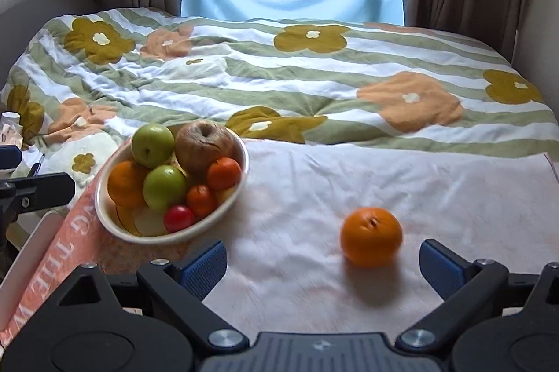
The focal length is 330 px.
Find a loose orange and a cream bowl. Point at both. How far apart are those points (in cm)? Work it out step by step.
Loose orange: at (372, 236), depth ≈ 29.1 cm
Cream bowl: at (212, 216), depth ≈ 31.4 cm
Offset across the image ≈ 15.5 cm
Depth offset = 31.4 - 29.1 = 2.3 cm
Distance = √(offset across the image² + depth offset²) = √(15.5² + 2.3²) = 15.7 cm
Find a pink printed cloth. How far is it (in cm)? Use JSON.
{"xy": [66, 247], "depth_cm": 30.0}
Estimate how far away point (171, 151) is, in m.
0.36
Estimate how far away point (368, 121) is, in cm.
77.0
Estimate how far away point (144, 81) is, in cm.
97.7
